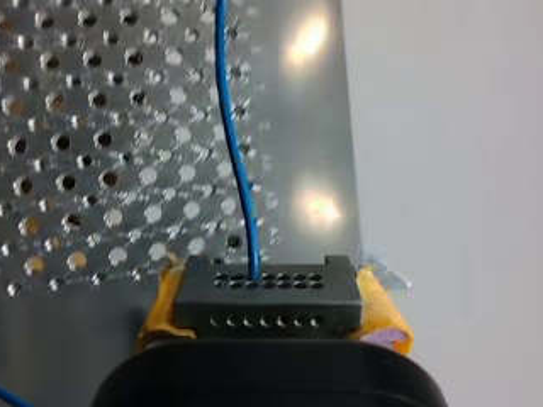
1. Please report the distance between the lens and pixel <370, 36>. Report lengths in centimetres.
Roughly 29.8 centimetres
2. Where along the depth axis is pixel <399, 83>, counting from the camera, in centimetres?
Roughly 30.4 centimetres
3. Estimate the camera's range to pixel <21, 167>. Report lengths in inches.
Roughly 9.8 inches
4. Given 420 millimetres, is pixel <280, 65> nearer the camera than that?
Yes
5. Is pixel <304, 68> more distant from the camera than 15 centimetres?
Yes
